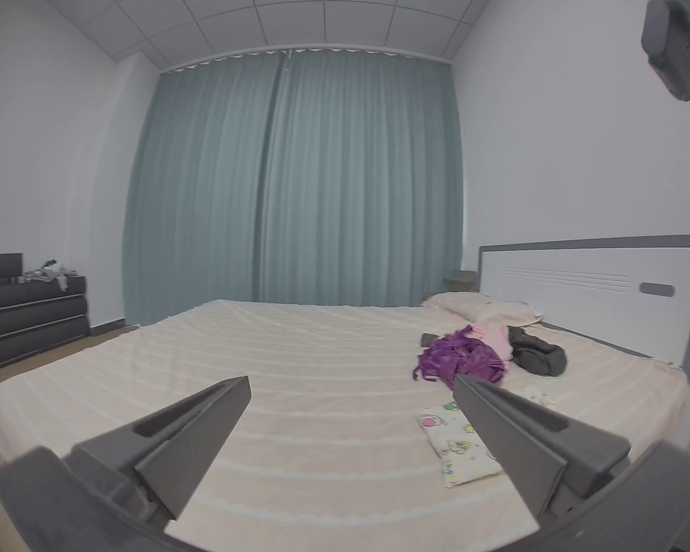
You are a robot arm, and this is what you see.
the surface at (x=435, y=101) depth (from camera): 1.73 metres.
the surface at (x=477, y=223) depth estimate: 1.63 metres.
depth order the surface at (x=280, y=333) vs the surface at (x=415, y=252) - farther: The surface at (x=415, y=252).
